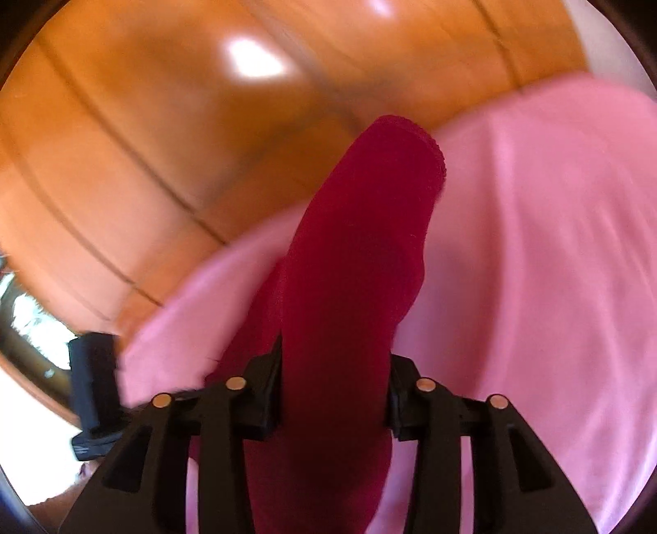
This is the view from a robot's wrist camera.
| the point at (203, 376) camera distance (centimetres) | 28 |
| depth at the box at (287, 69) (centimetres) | not in frame |
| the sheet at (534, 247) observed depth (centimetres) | 14 |
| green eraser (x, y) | green eraser not found |
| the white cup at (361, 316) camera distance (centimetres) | not in this picture |
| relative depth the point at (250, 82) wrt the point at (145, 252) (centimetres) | -20 |
